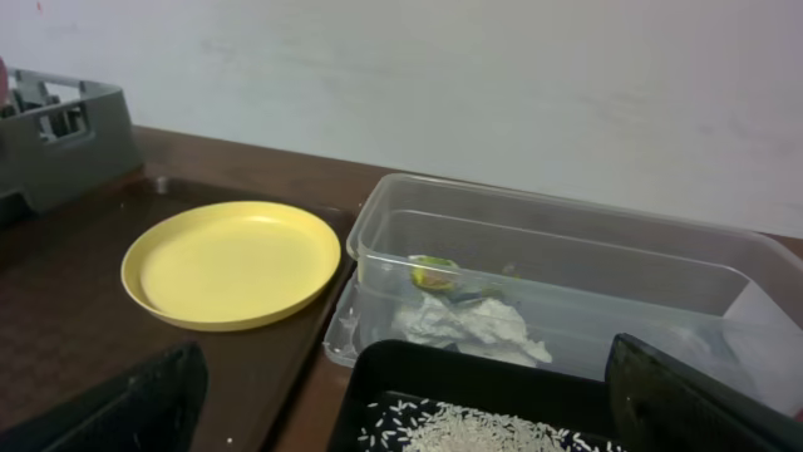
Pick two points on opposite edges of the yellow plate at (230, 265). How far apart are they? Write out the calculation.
True size ≈ 18.1 cm
Edges: (122, 266), (336, 266)
Apparent size = 336 - 122 = 214 px
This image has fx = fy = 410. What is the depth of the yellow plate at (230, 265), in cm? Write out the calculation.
Distance from the camera = focal length * true size / apparent size = 410 * 18.1 / 214 = 34.7 cm
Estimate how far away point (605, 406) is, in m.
0.26
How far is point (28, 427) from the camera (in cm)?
6.1
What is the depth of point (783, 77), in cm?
46.3
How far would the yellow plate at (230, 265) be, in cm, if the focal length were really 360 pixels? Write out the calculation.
Distance from the camera = focal length * true size / apparent size = 360 * 18.1 / 214 = 30.4 cm
